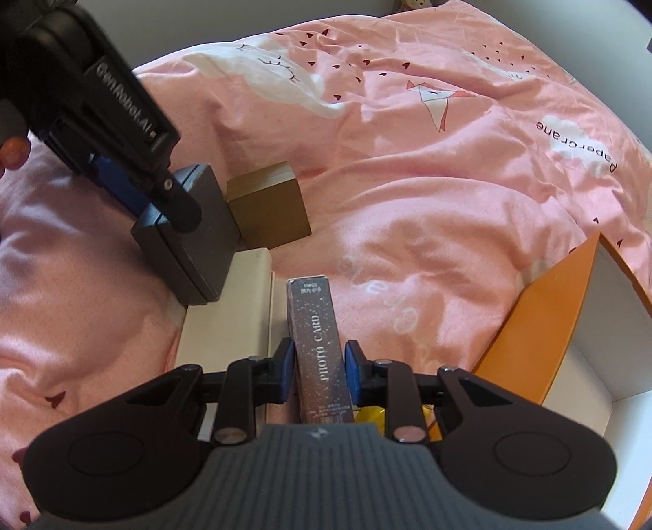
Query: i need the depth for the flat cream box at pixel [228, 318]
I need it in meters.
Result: 0.203 m.
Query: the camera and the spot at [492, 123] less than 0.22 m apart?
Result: No.
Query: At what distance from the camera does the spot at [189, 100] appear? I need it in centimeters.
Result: 21.8 cm.
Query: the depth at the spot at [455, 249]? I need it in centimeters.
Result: 25.2 cm.
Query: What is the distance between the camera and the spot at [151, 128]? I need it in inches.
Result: 3.6 in.
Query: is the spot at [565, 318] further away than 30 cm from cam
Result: No.
